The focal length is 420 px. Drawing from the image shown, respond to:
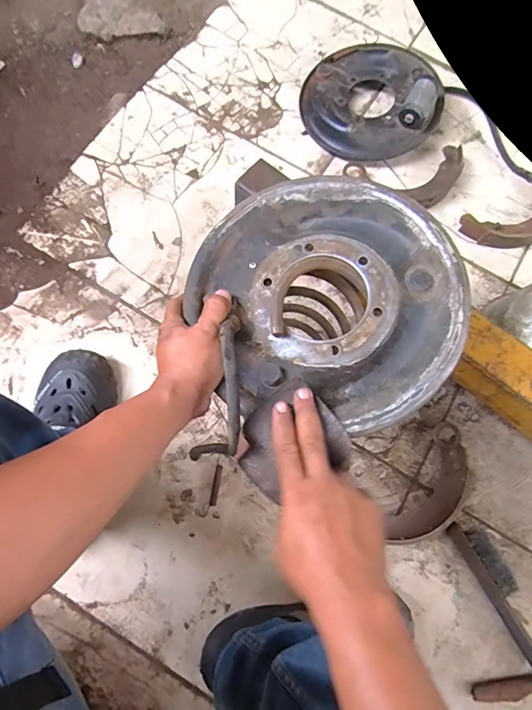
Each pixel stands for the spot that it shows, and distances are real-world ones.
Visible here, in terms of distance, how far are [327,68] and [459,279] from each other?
636mm

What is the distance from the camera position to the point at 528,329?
2.004 ft

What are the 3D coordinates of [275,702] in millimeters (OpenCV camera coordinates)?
(10, 348, 424)

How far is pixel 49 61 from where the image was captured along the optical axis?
0.848m

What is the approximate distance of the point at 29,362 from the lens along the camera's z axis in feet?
2.254

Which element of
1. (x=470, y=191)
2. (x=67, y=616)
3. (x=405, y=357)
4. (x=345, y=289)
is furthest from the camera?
(x=470, y=191)

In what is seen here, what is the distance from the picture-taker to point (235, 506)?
25.32 inches

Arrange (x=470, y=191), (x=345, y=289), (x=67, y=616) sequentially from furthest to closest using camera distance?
(x=470, y=191)
(x=67, y=616)
(x=345, y=289)

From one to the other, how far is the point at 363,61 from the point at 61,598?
104.9cm

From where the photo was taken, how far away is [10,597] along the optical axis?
0.238 meters

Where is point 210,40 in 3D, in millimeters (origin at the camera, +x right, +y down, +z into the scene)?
(-116, -650, 877)

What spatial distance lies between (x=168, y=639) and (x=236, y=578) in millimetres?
119

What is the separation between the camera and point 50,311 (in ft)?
2.330

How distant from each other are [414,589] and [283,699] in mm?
288

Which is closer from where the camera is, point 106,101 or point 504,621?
point 504,621

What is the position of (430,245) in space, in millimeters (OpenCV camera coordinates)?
(161, -108, 414)

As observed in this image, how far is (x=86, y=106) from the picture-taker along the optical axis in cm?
82.6

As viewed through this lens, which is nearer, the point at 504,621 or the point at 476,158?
the point at 504,621

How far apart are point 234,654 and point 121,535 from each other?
23.1 cm

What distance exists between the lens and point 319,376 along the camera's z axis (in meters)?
0.403

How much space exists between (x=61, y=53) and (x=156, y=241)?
468mm

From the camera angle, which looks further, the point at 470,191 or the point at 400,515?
the point at 470,191

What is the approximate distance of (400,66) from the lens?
2.660ft
